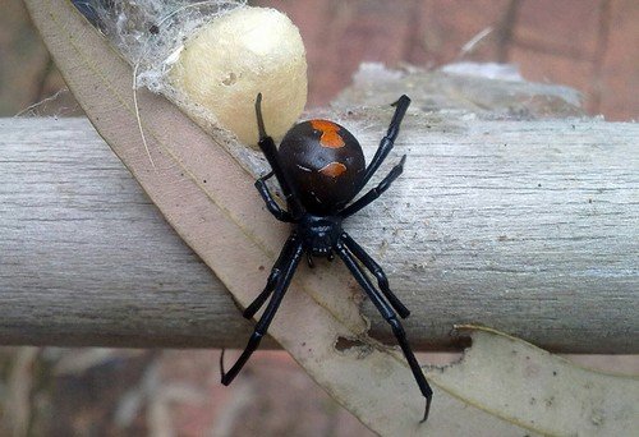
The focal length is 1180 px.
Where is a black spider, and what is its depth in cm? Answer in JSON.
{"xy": [320, 217], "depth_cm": 12.6}
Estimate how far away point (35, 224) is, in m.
0.117
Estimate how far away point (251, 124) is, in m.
0.124
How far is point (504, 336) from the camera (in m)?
0.119
